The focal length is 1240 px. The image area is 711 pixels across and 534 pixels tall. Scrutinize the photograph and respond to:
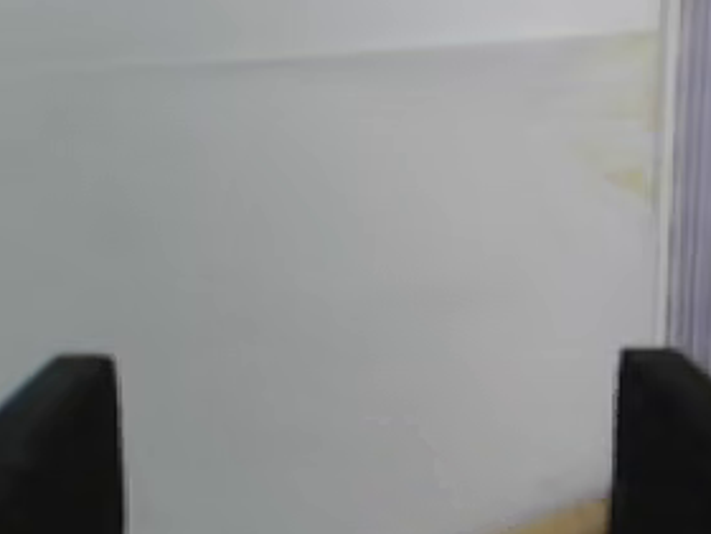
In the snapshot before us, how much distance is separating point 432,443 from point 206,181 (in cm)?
6.9

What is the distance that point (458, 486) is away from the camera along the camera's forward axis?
25.0 centimetres

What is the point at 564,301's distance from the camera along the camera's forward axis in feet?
0.785

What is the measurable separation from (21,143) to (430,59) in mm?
73

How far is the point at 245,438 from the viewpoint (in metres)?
0.240

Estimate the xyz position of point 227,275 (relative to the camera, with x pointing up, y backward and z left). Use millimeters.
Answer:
(-2, -228, 23)

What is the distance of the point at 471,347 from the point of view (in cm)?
24.0

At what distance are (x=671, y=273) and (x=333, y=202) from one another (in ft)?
0.221

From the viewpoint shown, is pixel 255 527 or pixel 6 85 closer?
pixel 6 85

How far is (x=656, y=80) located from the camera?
22.6cm

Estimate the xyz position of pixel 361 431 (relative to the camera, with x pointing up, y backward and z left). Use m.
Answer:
(-0.031, -0.243, -0.001)

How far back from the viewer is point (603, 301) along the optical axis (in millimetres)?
240

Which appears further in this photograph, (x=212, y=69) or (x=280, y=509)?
(x=280, y=509)

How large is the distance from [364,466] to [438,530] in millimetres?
21

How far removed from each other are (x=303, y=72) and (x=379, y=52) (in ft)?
0.046

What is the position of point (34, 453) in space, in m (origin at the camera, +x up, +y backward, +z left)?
(-0.014, -0.096, 0.024)

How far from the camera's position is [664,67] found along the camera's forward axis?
225 millimetres

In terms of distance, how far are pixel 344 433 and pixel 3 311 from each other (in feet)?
0.222

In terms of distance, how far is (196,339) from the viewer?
232mm

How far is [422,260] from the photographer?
0.232 m

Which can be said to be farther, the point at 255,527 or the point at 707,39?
the point at 255,527
